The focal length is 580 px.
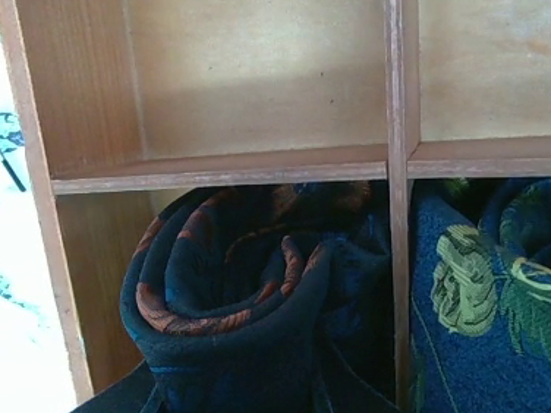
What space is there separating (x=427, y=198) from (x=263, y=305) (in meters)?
0.04

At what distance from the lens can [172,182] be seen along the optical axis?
0.428 feet

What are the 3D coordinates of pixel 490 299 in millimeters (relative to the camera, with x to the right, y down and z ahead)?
(32, 14, 85)

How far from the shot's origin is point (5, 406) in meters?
0.23

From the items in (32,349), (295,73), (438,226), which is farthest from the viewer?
(32,349)

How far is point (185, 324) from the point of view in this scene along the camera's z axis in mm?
95

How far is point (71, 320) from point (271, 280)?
65 mm

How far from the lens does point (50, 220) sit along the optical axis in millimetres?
142

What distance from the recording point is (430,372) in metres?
0.10

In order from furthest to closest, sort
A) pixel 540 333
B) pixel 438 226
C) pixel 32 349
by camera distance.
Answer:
pixel 32 349
pixel 438 226
pixel 540 333

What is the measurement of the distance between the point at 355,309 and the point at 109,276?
0.07 metres

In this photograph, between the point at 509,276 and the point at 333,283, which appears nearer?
the point at 509,276

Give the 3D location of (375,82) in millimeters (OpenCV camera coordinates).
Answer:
(27, -32, 156)

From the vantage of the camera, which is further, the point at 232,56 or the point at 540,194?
the point at 232,56

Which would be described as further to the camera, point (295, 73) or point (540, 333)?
point (295, 73)

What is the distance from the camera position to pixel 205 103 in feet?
0.56

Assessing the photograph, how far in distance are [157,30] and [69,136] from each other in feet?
0.15

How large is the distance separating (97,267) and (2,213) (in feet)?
0.24

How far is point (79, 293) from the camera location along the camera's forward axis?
14.8 centimetres

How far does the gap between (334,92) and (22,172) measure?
11.3 centimetres

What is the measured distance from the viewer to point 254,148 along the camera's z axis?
17.1 cm

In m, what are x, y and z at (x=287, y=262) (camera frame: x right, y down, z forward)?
(0.002, 0.011, 0.114)

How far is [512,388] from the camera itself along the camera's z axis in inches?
3.23
